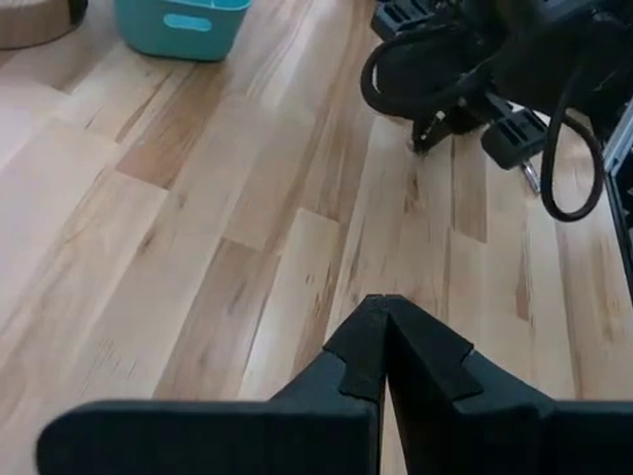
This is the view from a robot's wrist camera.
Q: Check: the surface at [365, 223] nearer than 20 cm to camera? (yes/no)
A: No
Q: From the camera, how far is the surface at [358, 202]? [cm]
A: I'd estimate 36 cm.
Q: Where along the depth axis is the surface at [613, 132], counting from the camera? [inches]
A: The depth is 21 in.
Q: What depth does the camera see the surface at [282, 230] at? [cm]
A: Around 32 cm.
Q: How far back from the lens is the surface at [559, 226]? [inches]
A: Maybe 17 in.
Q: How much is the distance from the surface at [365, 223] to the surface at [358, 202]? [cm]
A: Around 2 cm.
